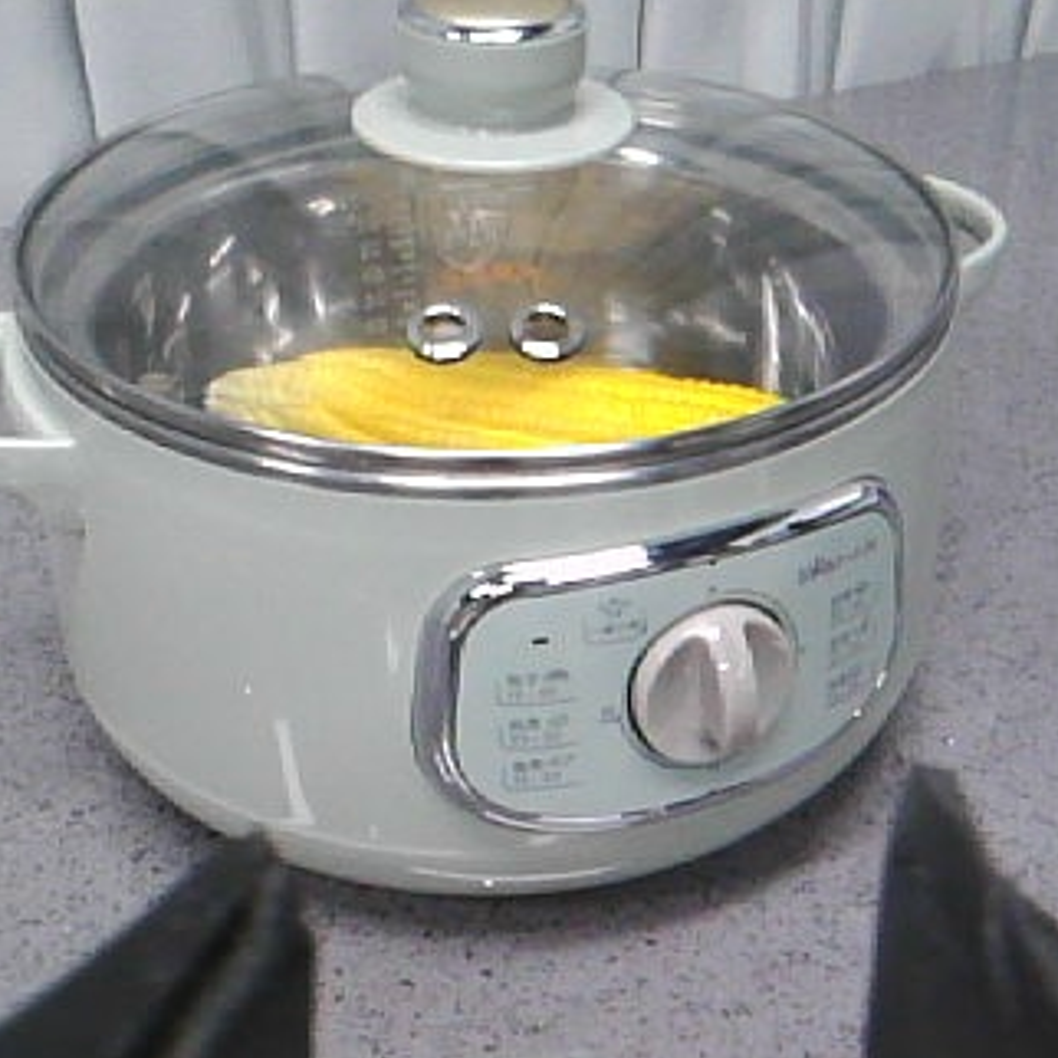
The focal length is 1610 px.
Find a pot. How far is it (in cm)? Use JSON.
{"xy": [524, 635], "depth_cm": 33.3}
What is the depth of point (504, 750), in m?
0.347
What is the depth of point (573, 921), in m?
0.407
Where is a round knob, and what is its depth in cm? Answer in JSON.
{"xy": [711, 681], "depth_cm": 34.5}
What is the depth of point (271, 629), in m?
0.347
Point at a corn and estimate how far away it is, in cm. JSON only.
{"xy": [353, 395], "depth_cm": 44.6}
